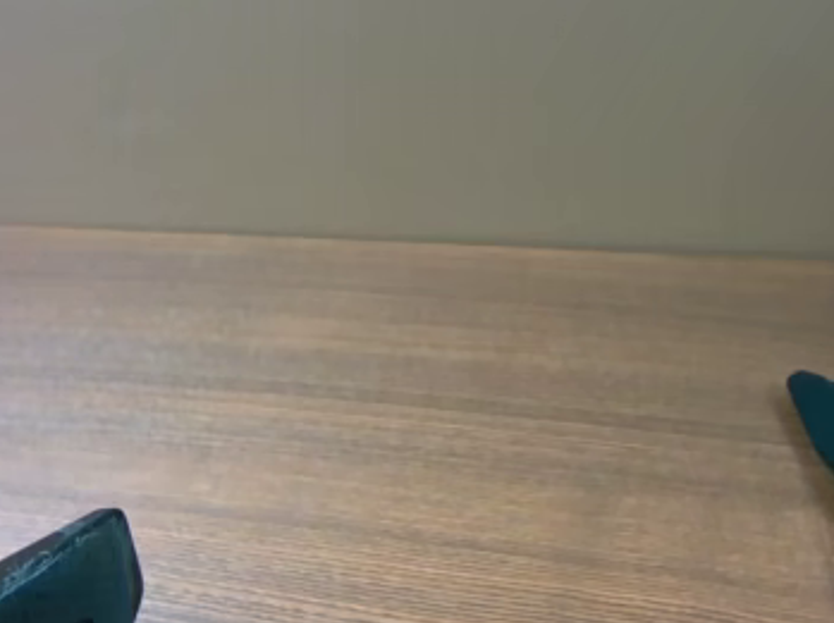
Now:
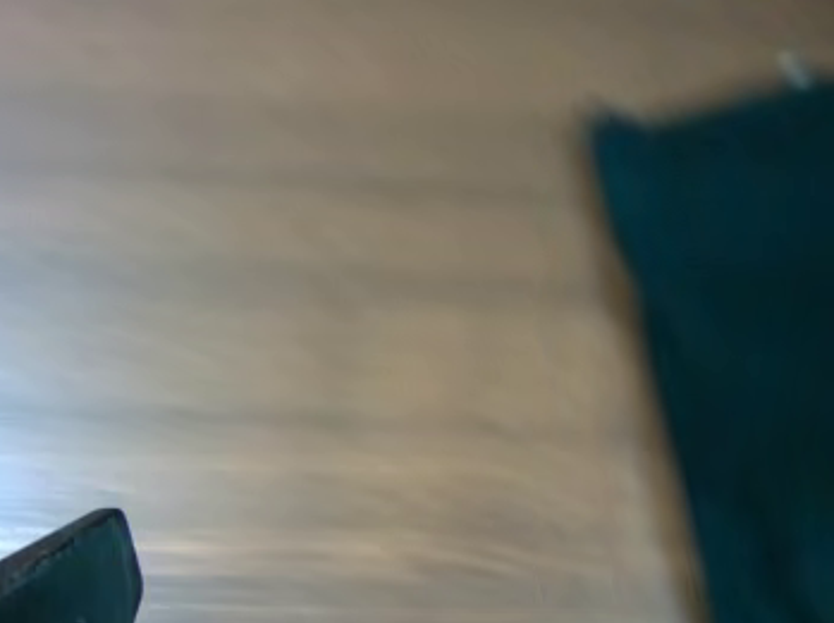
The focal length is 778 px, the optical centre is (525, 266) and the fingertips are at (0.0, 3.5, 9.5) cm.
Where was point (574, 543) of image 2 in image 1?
out of view
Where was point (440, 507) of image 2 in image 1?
out of view
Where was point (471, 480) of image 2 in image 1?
[712, 617]
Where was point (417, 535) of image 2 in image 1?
out of view
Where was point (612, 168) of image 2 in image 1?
[812, 406]
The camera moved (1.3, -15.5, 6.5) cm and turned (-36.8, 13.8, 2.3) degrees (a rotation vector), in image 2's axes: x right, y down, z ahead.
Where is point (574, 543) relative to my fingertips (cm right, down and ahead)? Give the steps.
Match in image 1: out of view, so can't triangulate
Depth by eye ≈ 27.0 cm
Right of the camera = (x - centre x) · depth / focal length = (574 - 525) · 27.0 / 778 = 1.7 cm
Down from the camera = (y - centre y) · depth / focal length = (543 - 266) · 27.0 / 778 = 9.6 cm
From the fingertips = (right, down, depth) - fingertips = (1.7, 9.6, 27.0) - (0.0, 3.5, 9.5) = (1.7, 6.1, 17.5) cm
If I closed now, would that point be between the fingertips? no
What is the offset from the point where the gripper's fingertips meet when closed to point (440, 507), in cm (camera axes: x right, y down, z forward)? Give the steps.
Match in image 1: out of view, so can't triangulate
Depth by eye ≈ 27.1 cm
Right of the camera = (x - centre x) · depth / focal length = (440 - 525) · 27.1 / 778 = -3.0 cm
Down from the camera = (y - centre y) · depth / focal length = (507 - 266) · 27.1 / 778 = 8.4 cm
From the fingertips = (right, down, depth) - fingertips = (-3.0, 8.4, 27.1) - (0.0, 3.5, 9.5) = (-3.0, 4.9, 17.6) cm
If I closed now, would that point be between the fingertips? no
